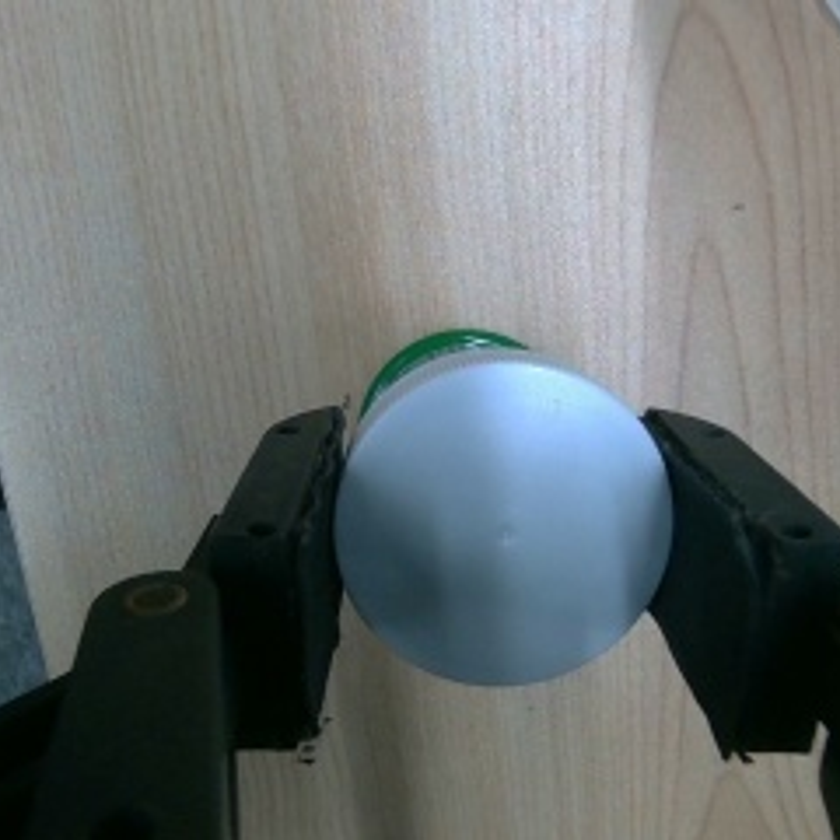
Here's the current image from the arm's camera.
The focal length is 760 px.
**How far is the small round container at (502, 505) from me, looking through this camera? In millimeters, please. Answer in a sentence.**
The small round container at (502, 505) has a depth from the camera of 79 mm.

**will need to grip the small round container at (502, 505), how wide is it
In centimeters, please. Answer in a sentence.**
The width across the small round container at (502, 505) works out to 3.6 cm.

